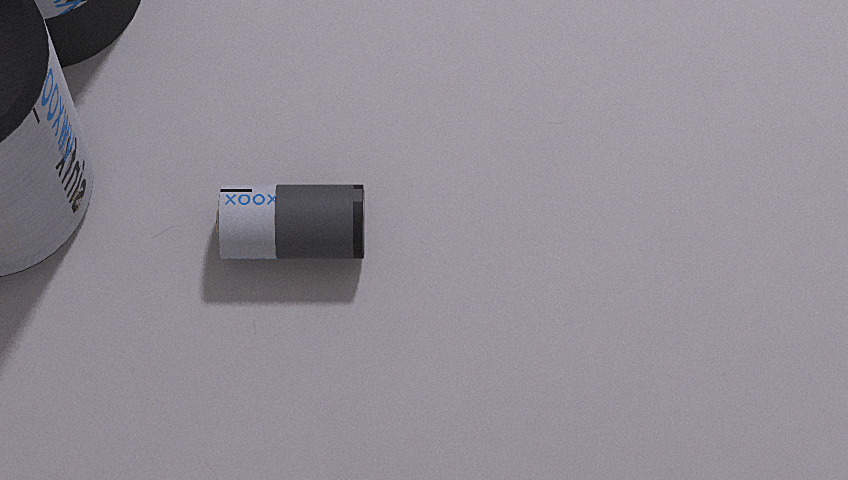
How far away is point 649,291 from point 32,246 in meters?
0.21

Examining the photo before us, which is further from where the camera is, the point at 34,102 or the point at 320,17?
the point at 320,17

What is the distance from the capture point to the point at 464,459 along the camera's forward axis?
727 millimetres

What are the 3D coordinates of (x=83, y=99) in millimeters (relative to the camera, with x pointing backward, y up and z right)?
(-773, 51, -124)

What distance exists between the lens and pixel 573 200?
0.76 m

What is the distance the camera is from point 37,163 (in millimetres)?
684

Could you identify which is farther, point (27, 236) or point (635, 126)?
point (635, 126)

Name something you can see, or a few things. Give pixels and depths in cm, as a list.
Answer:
- battery (291, 222): 73.0 cm

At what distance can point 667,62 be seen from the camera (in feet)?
2.56

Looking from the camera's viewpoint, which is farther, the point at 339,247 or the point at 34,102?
the point at 339,247

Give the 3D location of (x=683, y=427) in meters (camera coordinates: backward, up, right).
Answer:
(-0.732, -0.065, 0.089)

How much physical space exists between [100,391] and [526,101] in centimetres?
18.5

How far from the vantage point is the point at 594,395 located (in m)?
0.73

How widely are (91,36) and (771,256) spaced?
0.26m

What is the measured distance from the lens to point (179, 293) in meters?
0.75

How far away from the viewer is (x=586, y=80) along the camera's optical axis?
777mm

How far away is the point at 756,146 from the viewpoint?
2.522 feet
